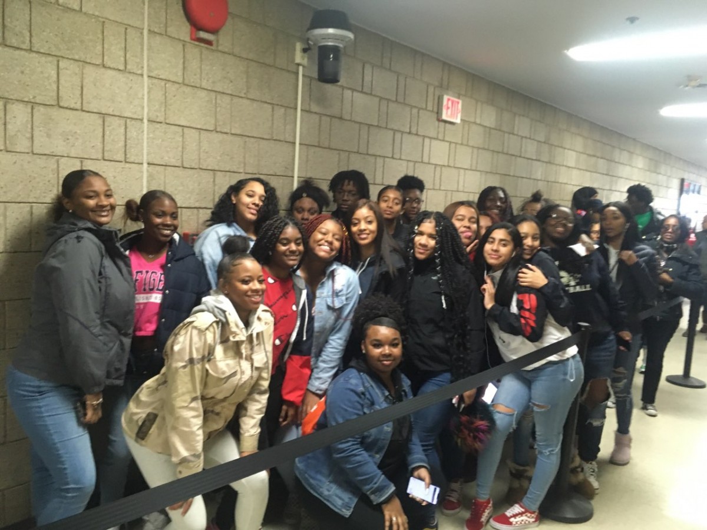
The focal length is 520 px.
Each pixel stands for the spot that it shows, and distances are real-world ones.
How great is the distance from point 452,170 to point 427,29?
1.34 metres

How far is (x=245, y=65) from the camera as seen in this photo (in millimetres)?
2787

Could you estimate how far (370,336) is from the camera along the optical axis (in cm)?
203

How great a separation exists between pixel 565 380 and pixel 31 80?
2484 mm

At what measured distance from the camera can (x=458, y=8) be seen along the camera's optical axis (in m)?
3.10

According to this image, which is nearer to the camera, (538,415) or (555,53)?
(538,415)

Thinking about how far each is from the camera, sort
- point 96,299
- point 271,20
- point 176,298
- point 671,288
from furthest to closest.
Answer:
point 671,288 > point 271,20 > point 176,298 > point 96,299

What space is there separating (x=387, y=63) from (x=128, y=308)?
2.67m

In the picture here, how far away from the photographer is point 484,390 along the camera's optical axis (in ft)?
7.59

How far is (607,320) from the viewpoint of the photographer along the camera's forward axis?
2.57 meters

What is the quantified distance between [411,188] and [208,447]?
2.32m

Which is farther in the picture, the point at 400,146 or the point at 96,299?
the point at 400,146

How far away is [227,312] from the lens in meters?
1.72

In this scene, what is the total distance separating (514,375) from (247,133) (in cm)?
186

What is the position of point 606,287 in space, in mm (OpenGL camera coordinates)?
(1247, -112, -2566)

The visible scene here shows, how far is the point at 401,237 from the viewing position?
9.68ft

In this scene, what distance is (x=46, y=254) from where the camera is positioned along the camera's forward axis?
5.77 ft

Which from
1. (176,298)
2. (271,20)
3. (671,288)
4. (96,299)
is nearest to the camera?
(96,299)

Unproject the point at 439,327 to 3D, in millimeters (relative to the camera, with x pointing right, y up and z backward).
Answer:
(370, -271, -2248)

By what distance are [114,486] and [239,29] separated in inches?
88.4

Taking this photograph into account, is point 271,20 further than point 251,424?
Yes

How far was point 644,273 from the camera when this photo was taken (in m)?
2.86

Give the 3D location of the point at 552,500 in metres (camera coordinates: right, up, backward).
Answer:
(0.96, -1.13, -2.50)
